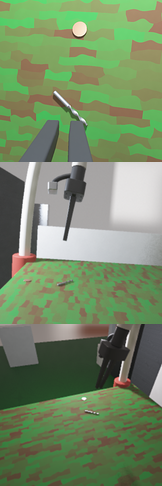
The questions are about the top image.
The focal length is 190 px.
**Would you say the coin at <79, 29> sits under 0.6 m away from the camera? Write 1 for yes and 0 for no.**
1

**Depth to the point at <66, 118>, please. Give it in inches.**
around 10.4 in

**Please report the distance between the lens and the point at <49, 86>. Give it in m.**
around 0.267 m

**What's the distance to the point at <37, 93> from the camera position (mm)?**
around 271 mm

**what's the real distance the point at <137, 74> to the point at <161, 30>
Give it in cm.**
around 6.0 cm

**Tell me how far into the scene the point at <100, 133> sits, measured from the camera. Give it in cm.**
around 25.4 cm

